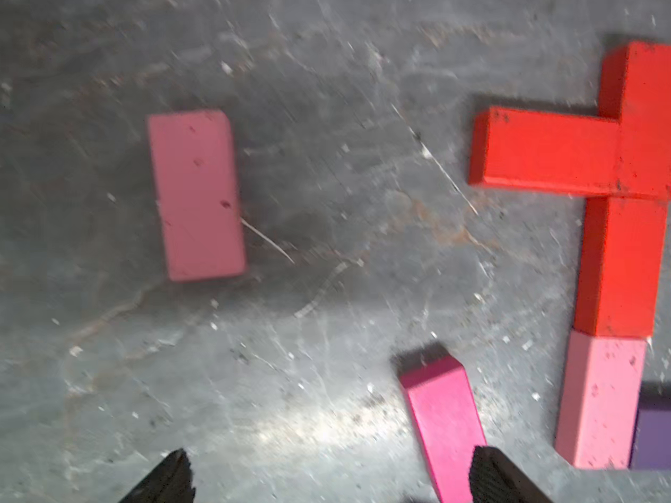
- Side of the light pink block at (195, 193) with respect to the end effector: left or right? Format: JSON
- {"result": "left"}
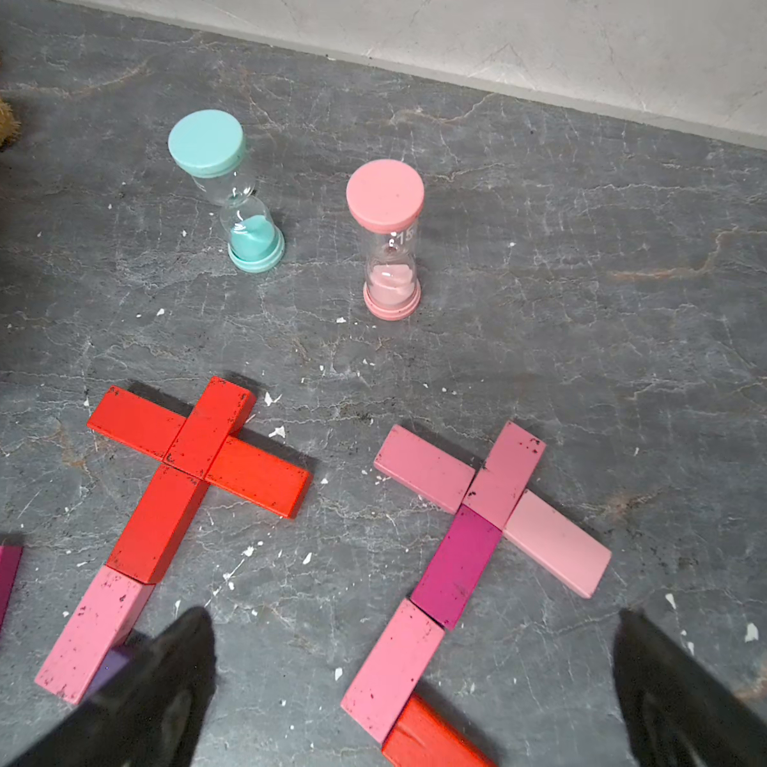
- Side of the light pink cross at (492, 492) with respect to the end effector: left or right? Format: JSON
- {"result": "right"}
